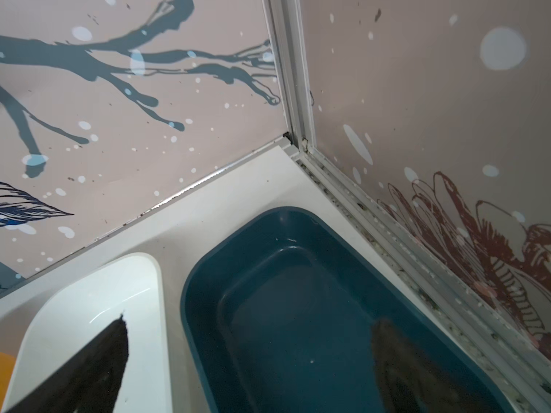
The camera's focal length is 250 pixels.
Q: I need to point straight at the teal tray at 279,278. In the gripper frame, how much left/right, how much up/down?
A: Aligning the claw with the teal tray at 279,278 in gripper coordinates takes 3.6 cm to the right and 13.2 cm down.
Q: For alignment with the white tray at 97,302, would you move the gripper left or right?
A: To center on the white tray at 97,302, the arm must translate left.
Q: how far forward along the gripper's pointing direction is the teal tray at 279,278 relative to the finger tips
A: Measured along the approach axis, the fingertips are short of the teal tray at 279,278 by 16.0 cm.
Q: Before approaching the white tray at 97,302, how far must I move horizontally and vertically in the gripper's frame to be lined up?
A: The in-plane displacement from the gripper axis to the white tray at 97,302 amounts to 19.4 cm to the left and 16.8 cm down.
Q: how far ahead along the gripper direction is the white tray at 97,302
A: Ignoring sideways offset, the white tray at 97,302 is ahead of the fingertips along the gripper's pointing direction by 15.7 cm.
